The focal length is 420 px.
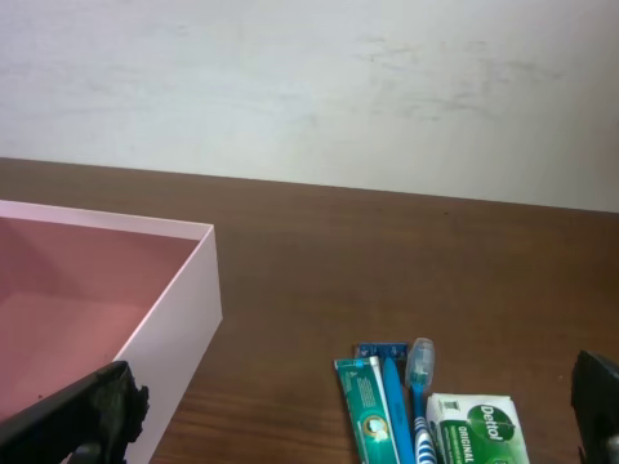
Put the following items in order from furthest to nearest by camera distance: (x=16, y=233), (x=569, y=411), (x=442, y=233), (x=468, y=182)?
(x=468, y=182), (x=442, y=233), (x=16, y=233), (x=569, y=411)

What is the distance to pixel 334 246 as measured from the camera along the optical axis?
48.3 cm

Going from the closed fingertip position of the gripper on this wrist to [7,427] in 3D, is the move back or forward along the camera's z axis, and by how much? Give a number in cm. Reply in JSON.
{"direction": "back", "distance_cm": 2.6}

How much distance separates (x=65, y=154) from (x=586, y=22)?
754 mm

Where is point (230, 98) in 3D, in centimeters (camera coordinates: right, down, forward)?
(-11.0, -18.7, 59.4)

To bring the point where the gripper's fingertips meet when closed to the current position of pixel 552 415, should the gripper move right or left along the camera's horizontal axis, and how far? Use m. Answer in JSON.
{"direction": "right", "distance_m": 0.167}

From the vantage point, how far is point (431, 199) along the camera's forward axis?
61.1 cm

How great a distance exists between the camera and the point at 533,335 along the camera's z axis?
0.36 metres

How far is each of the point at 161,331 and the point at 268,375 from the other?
0.325ft

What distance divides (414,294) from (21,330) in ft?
1.11

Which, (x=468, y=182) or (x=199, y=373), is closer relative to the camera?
(x=199, y=373)

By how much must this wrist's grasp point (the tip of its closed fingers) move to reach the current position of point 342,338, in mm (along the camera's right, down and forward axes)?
(22, 54, 255)

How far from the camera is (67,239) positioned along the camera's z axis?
0.34 meters

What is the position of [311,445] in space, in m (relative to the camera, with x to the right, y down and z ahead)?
(0.002, 0.135, 0.264)

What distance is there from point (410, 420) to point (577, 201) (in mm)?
500

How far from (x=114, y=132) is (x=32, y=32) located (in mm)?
156

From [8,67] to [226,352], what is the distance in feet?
1.84

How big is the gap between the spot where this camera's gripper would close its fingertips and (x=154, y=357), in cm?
17.7

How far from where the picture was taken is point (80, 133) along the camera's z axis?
649 mm

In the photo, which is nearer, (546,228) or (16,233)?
(16,233)

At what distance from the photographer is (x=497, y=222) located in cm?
55.5

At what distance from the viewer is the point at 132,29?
566mm

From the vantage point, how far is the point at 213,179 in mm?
637

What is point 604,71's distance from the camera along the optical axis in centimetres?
51.4

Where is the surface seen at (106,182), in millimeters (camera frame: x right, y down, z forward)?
(-289, -71, 615)

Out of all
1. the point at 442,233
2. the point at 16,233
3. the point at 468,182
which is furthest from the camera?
the point at 468,182

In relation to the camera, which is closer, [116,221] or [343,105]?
[116,221]
